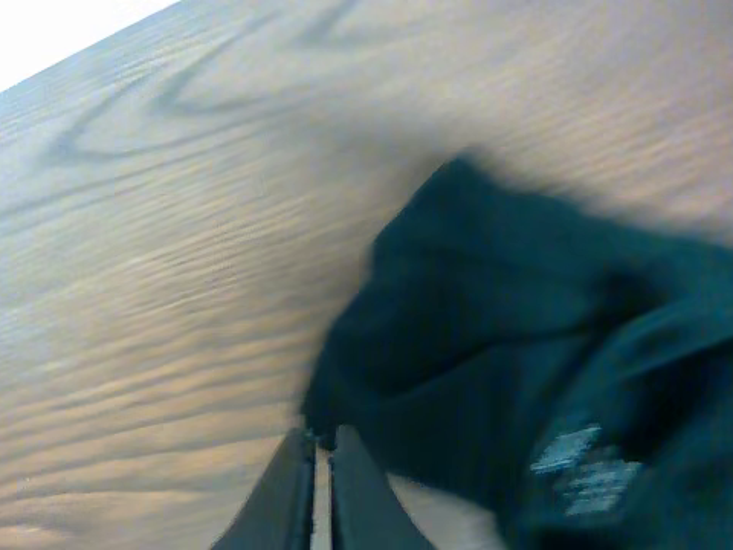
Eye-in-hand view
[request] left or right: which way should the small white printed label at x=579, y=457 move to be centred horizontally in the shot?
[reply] left
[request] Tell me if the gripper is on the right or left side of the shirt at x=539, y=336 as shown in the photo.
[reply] left
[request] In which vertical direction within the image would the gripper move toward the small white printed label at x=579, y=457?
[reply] down
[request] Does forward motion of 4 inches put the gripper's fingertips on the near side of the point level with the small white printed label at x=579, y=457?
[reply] no
